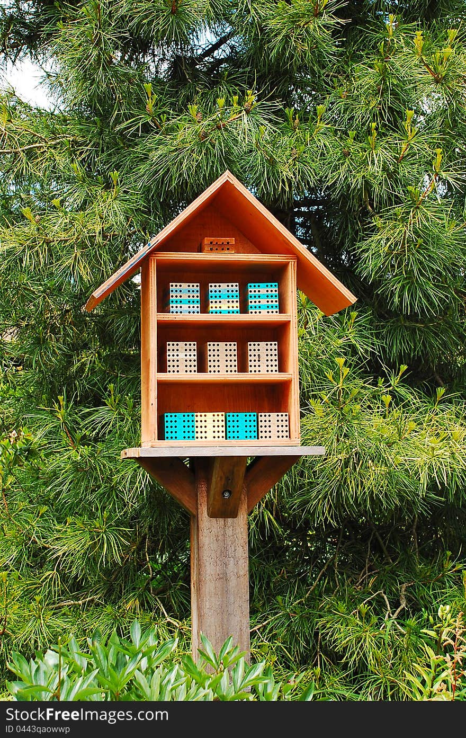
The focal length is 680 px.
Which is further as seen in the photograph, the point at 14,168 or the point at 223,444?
the point at 14,168

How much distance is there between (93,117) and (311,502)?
95.4 inches

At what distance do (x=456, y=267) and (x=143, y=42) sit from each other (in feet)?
7.07

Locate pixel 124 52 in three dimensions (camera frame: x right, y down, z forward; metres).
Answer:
(-0.59, -1.72, 3.69)

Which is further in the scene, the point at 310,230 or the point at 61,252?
the point at 310,230

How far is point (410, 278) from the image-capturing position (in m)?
3.49

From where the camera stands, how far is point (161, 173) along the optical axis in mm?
3453

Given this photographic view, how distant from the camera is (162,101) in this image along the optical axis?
371cm

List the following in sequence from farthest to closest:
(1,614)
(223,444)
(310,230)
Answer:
(310,230)
(1,614)
(223,444)

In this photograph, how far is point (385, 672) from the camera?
3264 mm

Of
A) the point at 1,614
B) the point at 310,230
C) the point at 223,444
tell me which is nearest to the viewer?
the point at 223,444

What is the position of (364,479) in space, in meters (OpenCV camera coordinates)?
(0.63, 0.53, 3.26)

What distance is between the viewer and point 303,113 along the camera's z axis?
395 cm

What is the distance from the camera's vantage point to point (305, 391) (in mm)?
3562

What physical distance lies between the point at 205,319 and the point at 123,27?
2179 millimetres

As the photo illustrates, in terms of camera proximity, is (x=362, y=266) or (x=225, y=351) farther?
(x=362, y=266)

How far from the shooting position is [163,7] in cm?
338

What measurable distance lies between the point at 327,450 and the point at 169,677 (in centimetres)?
166

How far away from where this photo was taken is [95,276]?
11.2ft

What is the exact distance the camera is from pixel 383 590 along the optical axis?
363 centimetres

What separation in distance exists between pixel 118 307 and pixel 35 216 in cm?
67

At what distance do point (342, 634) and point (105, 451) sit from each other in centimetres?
148

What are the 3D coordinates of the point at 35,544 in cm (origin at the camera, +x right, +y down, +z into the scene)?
(-106, 94, 362)
